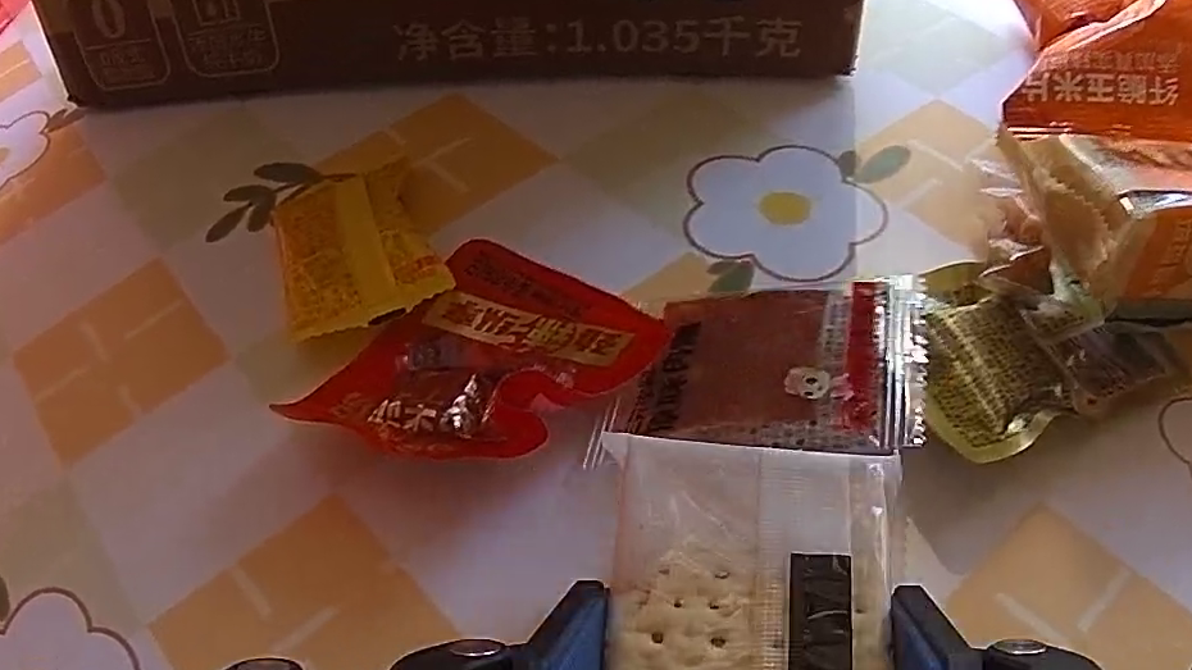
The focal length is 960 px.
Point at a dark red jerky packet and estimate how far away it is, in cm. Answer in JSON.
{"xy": [776, 372], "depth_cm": 20.0}
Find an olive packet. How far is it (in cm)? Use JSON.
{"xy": [1019, 359], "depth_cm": 22.4}
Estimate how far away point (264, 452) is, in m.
0.207
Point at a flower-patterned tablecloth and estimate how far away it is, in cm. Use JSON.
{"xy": [122, 333], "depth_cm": 22.7}
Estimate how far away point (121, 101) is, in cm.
28.6
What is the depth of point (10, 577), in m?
0.179
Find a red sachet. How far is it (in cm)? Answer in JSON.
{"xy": [481, 372], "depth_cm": 21.5}
